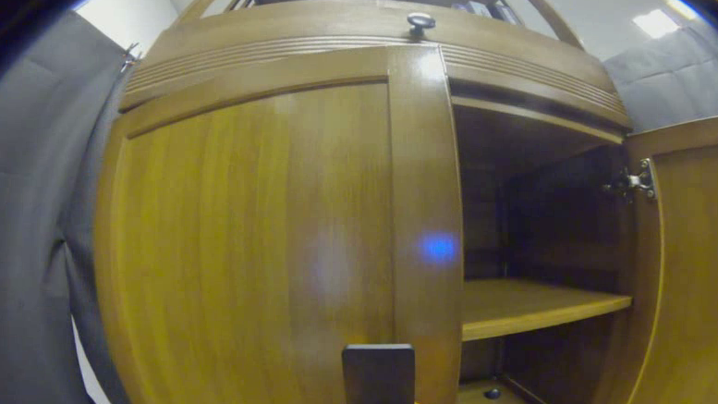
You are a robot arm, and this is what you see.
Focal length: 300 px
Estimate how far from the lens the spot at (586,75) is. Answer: 13.0 centimetres
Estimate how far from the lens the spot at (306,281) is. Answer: 9.8 centimetres
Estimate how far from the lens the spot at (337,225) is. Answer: 10.0 centimetres
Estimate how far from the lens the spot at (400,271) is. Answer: 9.4 centimetres
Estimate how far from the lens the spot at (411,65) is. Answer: 11.0 centimetres
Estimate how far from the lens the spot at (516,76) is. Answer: 12.0 centimetres
